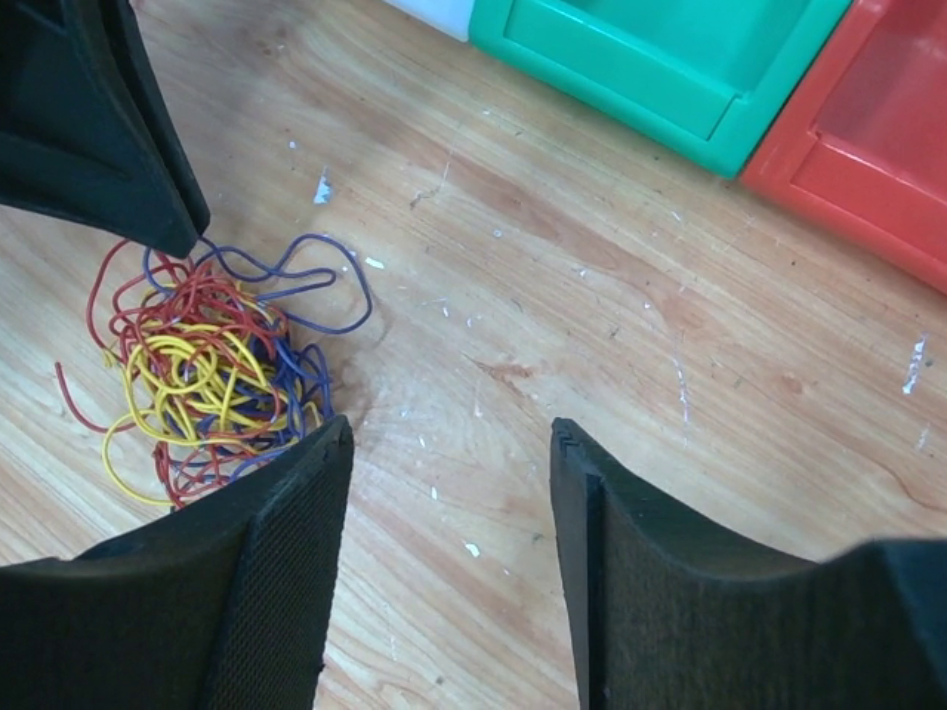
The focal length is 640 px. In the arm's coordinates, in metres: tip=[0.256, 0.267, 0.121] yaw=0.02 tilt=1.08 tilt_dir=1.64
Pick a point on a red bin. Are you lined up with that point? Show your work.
Red bin: at (934, 148)
Spot straight below the gripper: (489, 456)
Error right in the image ≈ 0.182 m
Error up in the image ≈ 0.122 m
Image right, in the arm's axes = (cos(yaw), sin(yaw)) = (cos(0.02), sin(0.02)) = (1.000, 0.020)
Image up, in the arm's axes = (-sin(yaw), cos(yaw)) = (-0.020, 1.000)
Move = error right · image right + error up · image up = 0.182 · (1.000, 0.020) + 0.122 · (-0.020, 1.000) = (0.180, 0.126) m
Target = tip + move = (0.256, 0.267) + (0.180, 0.126) = (0.436, 0.393) m
Distance to move = √(0.180² + 0.126²) = 0.220 m
Lined up (within 0.02 m)? 0.220 ≥ 0.02, so no
